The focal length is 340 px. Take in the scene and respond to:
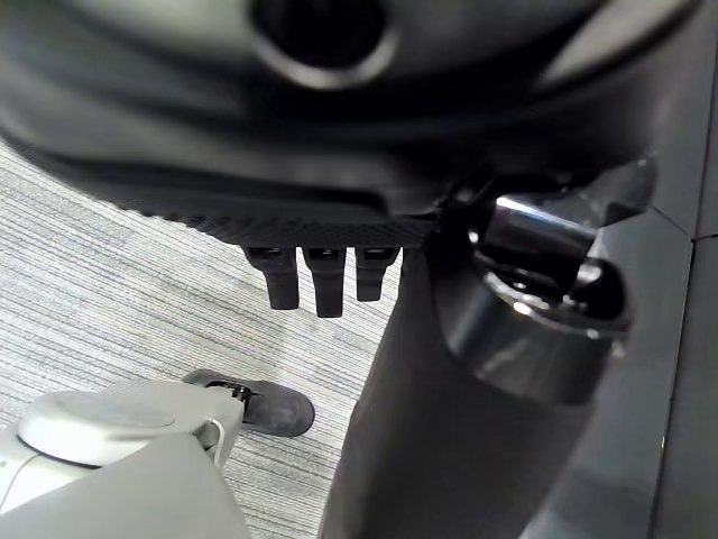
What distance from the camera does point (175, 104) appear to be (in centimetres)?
4.9

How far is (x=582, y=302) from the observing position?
0.184ft

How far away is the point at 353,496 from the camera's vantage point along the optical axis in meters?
0.086

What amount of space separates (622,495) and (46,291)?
35.21 inches

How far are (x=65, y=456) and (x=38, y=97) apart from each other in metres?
0.212

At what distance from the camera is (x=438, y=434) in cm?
6.5

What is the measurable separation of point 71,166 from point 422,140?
59 mm

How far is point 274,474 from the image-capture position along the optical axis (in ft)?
1.751

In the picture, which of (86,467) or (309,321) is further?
(309,321)

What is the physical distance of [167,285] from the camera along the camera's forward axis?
19.45 inches

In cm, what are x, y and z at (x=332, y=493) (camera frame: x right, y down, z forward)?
(-1.3, 6.2, 10.2)

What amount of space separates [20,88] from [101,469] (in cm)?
17.4

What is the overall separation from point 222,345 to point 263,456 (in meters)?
0.184

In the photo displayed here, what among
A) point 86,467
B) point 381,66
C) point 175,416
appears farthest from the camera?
point 175,416

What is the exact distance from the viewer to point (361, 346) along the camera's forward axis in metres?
0.601

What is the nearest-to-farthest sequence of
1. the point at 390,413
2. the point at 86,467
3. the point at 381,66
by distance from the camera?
the point at 381,66
the point at 390,413
the point at 86,467

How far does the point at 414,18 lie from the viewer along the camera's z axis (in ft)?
0.132

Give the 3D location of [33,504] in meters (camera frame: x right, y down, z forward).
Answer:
(-0.122, 0.078, 0.117)

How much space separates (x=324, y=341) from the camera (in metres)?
0.577

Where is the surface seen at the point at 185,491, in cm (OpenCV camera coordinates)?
(-8.7, 9.4, 15.6)

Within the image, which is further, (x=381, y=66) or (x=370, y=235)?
(x=370, y=235)

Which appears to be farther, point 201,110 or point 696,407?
point 696,407
